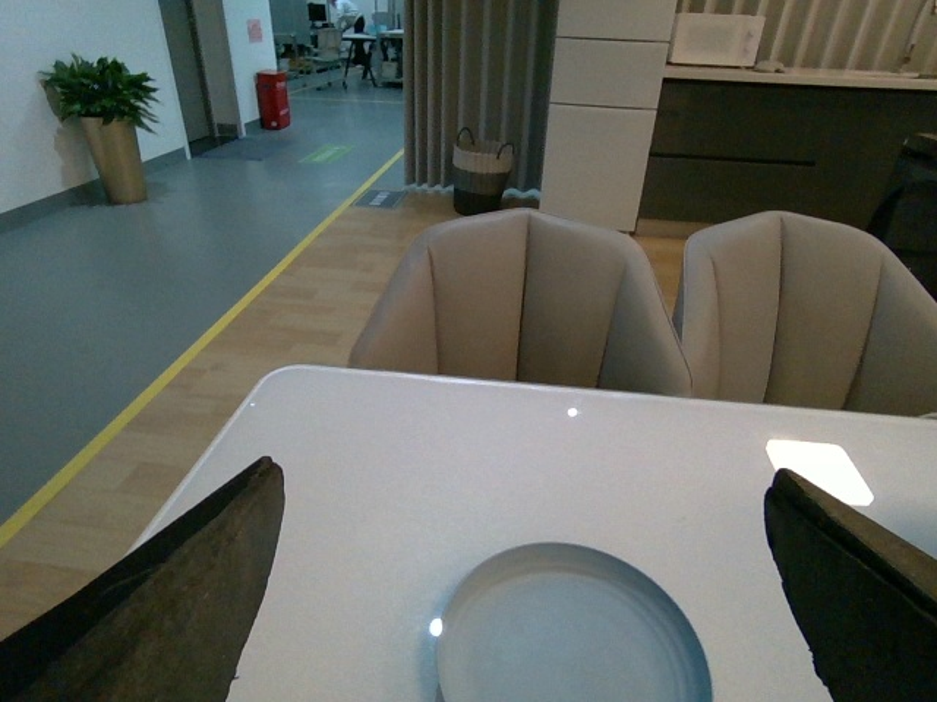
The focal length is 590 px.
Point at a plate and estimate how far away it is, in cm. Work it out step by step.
Position in the image: (576, 628)
Edges: (442, 622), (688, 622)
Size in the image = 688 - 442 = 246 px
Real size: about 19.4 cm
Depth = focal length * real size / size in the image = 590 * 19.4 / 246 = 46.5 cm
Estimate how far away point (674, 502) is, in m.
0.598
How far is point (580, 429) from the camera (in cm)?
72.5
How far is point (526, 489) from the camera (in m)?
0.613
